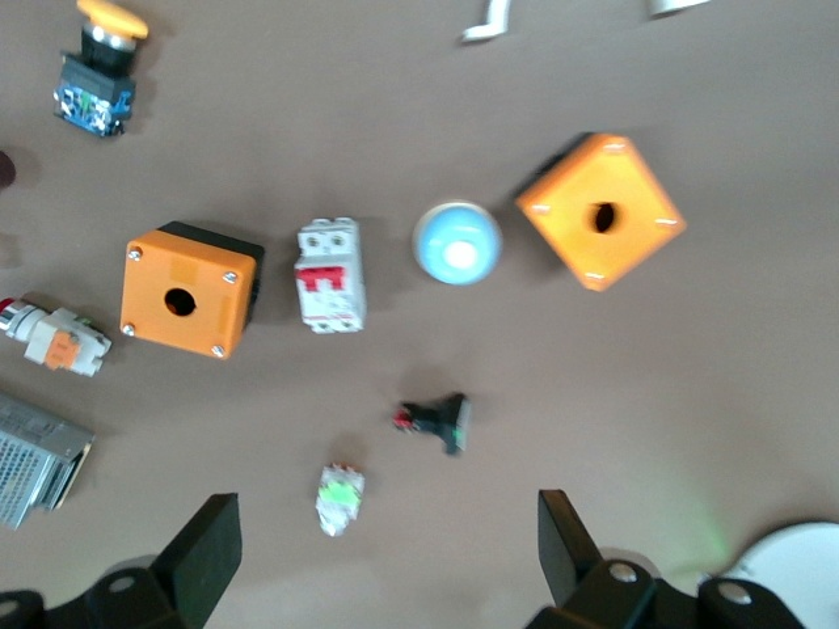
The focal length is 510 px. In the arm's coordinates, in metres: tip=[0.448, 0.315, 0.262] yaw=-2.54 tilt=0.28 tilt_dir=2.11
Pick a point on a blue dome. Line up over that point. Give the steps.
Blue dome: pixel (455, 236)
Where the gripper would land: (410, 263)
Offset right in the picture: about 0.033 m
Offset up in the picture: about 0.031 m
Picture right, in the arm's axes = (cos(yaw), sin(yaw)) = (cos(-2.54), sin(-2.54)) = (-0.824, -0.566)
Picture up, in the arm's axes = (-sin(yaw), cos(yaw)) = (0.566, -0.824)
Move = offset right * picture right + offset up * picture up = 0.033 * (-0.824, -0.566) + 0.031 * (0.566, -0.824) = (-0.010, -0.044) m
New position = tip + move = (0.448, 0.315) + (-0.010, -0.044) = (0.438, 0.271) m
Distance to move = sqrt((-0.010)^2 + (-0.044)^2) = 0.045 m
Lined up before the move (within 0.02 m)? 0.045 >= 0.02, so no
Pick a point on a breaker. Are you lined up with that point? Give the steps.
Breaker: pixel (328, 269)
Where the gripper would land: (410, 263)
Offset right in the picture: about -0.054 m
Offset up in the picture: about 0.017 m
Picture right, in the arm's axes = (cos(yaw), sin(yaw)) = (cos(-2.54), sin(-2.54)) = (-0.824, -0.566)
Picture up, in the arm's axes = (-sin(yaw), cos(yaw)) = (0.566, -0.824)
Move = offset right * picture right + offset up * picture up = -0.054 * (-0.824, -0.566) + 0.017 * (0.566, -0.824) = (0.054, 0.017) m
New position = tip + move = (0.448, 0.315) + (0.054, 0.017) = (0.502, 0.332) m
Distance to move = sqrt(0.054^2 + 0.017^2) = 0.057 m
Lined up (within 0.02 m)? 0.057 >= 0.02, so no
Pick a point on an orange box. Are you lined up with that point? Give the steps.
Orange box: pixel (601, 209)
Where the gripper would land: (410, 263)
Offset right in the picture: about 0.130 m
Offset up in the picture: about 0.053 m
Picture right, in the arm's axes = (cos(yaw), sin(yaw)) = (cos(-2.54), sin(-2.54)) = (-0.824, -0.566)
Picture up, in the arm's axes = (-sin(yaw), cos(yaw)) = (0.566, -0.824)
Move = offset right * picture right + offset up * picture up = 0.130 * (-0.824, -0.566) + 0.053 * (0.566, -0.824) = (-0.077, -0.117) m
New position = tip + move = (0.448, 0.315) + (-0.077, -0.117) = (0.371, 0.198) m
Distance to move = sqrt((-0.077)^2 + (-0.117)^2) = 0.140 m
Lined up (within 0.02 m)? 0.140 >= 0.02, so no
